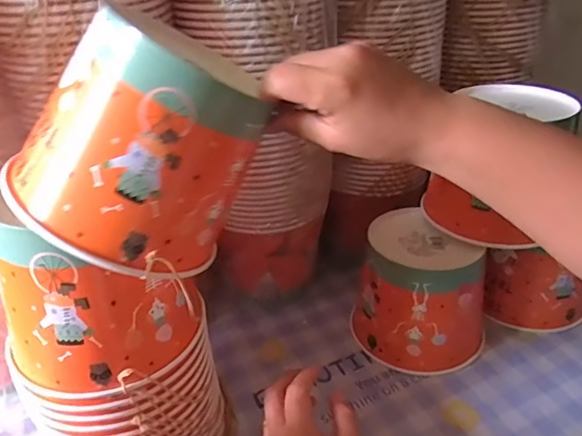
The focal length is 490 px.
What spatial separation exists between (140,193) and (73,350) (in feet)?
0.440

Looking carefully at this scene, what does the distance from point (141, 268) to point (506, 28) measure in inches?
21.76

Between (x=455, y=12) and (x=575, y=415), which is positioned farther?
(x=455, y=12)

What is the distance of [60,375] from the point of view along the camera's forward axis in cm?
35.7

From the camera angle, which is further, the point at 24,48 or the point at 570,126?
the point at 570,126

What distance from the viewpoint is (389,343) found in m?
0.561

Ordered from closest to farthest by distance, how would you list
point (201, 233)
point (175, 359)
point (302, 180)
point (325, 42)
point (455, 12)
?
point (201, 233)
point (175, 359)
point (325, 42)
point (302, 180)
point (455, 12)

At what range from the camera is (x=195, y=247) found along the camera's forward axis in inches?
13.62

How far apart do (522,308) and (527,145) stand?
39.3 centimetres

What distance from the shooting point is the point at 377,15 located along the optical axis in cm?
52.5

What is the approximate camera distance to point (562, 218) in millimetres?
281

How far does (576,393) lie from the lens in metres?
0.530

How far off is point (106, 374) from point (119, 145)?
0.579 ft

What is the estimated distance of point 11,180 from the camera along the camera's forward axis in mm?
320

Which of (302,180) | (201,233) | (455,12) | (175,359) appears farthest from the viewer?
(455,12)

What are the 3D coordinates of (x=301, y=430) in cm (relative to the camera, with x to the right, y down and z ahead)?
(0.9, 17.1, 39.2)

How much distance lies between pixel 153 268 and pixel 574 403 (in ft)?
1.541

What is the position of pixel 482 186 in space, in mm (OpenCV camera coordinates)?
(119, -20, 302)

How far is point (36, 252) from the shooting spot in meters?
0.316

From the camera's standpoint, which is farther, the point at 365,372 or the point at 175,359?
the point at 365,372

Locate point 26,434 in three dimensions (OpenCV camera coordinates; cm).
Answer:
(-27.7, 22.6, 50.9)

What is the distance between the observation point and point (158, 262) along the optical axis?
320mm

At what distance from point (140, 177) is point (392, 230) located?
1.158ft
